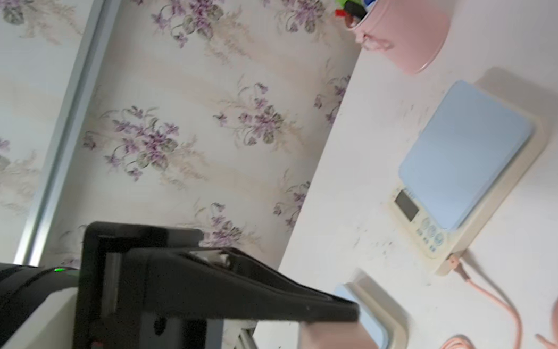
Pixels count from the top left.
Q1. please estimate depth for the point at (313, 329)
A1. 130 mm

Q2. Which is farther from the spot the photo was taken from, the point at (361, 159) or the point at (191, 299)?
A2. the point at (361, 159)

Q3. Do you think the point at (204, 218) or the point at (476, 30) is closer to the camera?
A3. the point at (476, 30)

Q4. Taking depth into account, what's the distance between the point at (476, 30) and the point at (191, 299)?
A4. 462 mm

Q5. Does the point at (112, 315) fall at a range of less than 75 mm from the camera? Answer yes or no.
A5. no

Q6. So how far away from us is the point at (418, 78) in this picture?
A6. 513 mm

